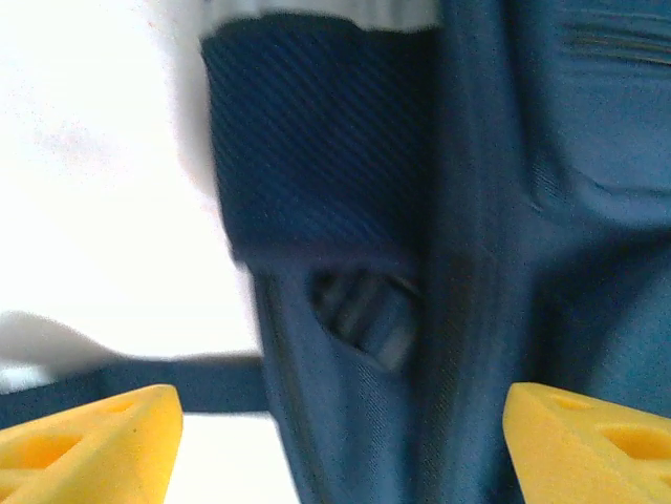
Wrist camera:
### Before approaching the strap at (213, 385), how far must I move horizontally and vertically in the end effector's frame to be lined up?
5.5 centimeters to the left, 5.8 centimeters down

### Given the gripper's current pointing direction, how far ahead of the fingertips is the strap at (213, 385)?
6.6 centimeters

